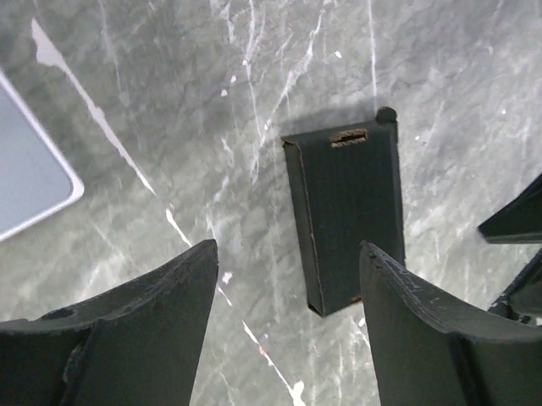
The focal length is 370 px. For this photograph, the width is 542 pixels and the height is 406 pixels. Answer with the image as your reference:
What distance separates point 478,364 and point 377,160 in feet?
0.73

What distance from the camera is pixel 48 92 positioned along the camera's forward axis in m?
0.19

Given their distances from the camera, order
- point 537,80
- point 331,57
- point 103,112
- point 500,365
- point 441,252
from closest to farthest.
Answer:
point 500,365 → point 103,112 → point 331,57 → point 441,252 → point 537,80

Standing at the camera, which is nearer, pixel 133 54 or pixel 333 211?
pixel 133 54

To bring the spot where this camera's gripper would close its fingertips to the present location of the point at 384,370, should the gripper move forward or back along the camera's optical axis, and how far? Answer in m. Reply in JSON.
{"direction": "back", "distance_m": 0.047}

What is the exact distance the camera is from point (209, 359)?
0.26m

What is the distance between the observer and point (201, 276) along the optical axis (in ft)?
0.43

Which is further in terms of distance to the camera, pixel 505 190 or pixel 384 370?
pixel 505 190

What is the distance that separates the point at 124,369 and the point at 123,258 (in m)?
0.16

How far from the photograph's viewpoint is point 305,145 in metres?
0.23

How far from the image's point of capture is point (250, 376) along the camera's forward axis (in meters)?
0.28

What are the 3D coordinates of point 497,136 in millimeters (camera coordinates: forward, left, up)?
(371, -243, 71)

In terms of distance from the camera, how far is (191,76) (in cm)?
22.2

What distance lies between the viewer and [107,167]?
8.30 inches

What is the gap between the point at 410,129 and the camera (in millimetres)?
311

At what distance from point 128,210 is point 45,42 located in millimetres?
93

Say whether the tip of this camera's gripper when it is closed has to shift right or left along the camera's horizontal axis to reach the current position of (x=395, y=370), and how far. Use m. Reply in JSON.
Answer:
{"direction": "right", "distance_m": 0.025}

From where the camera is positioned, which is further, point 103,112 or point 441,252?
point 441,252

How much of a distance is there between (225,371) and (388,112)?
9.05 inches

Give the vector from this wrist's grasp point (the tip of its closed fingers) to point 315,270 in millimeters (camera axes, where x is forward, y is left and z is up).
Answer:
(109, -25, -29)

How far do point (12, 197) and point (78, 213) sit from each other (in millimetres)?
37

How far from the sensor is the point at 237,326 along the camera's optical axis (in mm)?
266

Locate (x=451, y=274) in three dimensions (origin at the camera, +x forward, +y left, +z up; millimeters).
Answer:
(374, -194, -77)

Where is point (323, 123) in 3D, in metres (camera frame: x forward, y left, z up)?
(0.269, -0.039, 0.059)

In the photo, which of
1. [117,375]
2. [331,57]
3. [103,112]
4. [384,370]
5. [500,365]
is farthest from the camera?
[331,57]

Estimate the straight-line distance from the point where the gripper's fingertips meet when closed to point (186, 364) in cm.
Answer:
5.7

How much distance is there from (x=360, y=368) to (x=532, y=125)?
0.34 m
